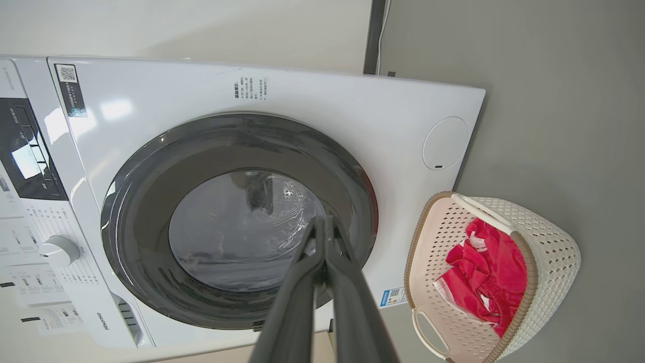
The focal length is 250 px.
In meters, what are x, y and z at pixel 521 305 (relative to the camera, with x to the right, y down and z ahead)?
(0.233, 0.121, 0.293)

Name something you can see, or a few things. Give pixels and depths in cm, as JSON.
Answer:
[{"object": "basket", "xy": [546, 242], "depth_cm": 31.2}]

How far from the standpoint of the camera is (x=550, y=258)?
0.302 meters

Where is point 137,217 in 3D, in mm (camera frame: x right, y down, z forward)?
(-278, 21, 372)

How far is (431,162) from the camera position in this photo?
50.5 centimetres

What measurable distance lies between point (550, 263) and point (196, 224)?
52.4cm

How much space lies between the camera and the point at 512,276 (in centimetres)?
38.3

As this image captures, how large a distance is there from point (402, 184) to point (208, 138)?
365mm

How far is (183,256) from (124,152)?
0.206 metres

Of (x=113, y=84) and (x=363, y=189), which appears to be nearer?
(x=113, y=84)

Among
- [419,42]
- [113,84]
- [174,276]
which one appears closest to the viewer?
[113,84]

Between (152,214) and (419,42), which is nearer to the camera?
(152,214)

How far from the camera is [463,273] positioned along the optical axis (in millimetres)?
512

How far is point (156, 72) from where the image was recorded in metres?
0.314

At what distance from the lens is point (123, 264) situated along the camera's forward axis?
39.8 centimetres

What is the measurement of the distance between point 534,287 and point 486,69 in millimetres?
383

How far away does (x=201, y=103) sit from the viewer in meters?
0.345

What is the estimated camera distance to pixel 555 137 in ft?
1.185
